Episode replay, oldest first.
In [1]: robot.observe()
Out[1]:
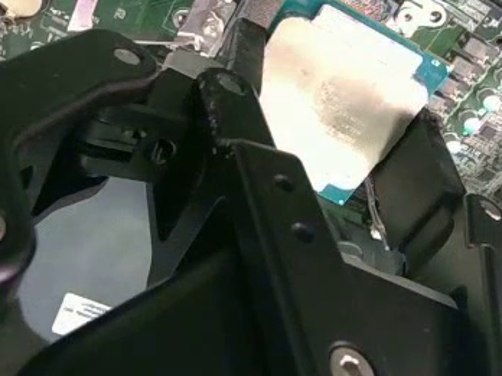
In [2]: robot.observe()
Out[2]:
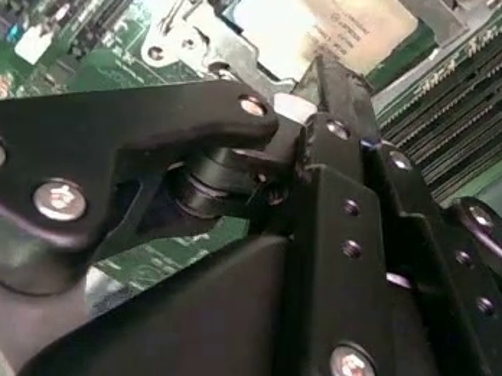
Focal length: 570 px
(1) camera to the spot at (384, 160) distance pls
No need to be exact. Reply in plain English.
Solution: Somewhere near 123mm.
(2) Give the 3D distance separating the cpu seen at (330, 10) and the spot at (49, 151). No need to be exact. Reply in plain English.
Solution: It's about 108mm.
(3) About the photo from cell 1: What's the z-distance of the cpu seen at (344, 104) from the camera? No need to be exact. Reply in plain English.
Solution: It's roughly 141mm from the lens.
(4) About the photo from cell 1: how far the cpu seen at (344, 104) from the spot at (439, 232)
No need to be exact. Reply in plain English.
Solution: My estimate is 40mm.
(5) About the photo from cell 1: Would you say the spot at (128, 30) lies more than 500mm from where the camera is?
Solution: no
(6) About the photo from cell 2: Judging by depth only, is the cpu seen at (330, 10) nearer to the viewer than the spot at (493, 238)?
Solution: no
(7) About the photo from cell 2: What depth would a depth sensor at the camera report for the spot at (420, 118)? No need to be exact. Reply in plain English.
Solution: I'd say 189mm.
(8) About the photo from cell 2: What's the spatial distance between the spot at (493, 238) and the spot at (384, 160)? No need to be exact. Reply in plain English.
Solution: Roughly 27mm.
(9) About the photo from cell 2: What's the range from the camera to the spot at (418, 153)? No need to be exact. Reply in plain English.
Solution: The camera is 197mm from the spot at (418, 153).
